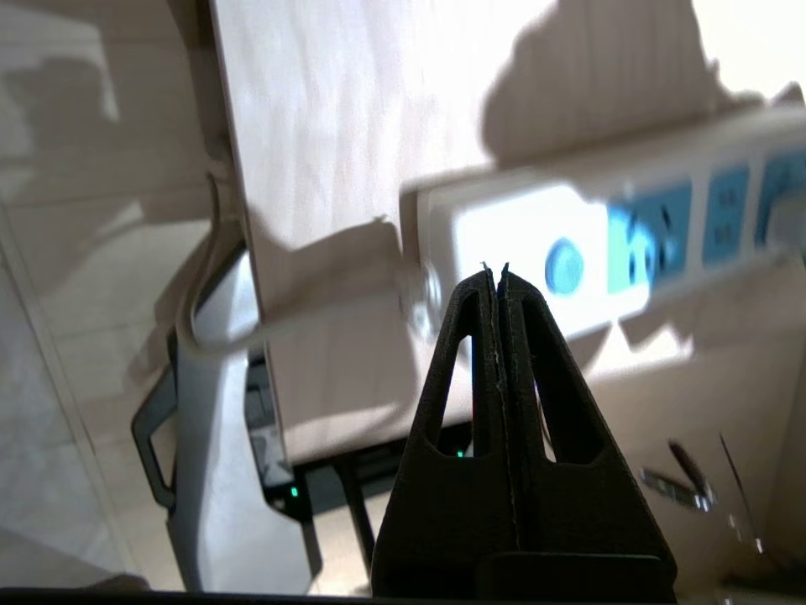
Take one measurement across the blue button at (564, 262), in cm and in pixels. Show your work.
Physical size ~ 1.9 cm
Opposite edges: (564, 236), (564, 296)
Size in pixels = 296 - 236 = 60 px
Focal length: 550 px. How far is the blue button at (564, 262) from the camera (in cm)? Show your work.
Distance from the camera = focal length * physical size / size in pixels = 550 * 1.9 / 60 = 17.4 cm
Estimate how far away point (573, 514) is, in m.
0.074
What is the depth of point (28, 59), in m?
0.671
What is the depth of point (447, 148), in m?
0.179
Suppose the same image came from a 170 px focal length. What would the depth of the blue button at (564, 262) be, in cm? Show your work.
Distance from the camera = focal length * physical size / size in pixels = 170 * 1.9 / 60 = 5.4 cm
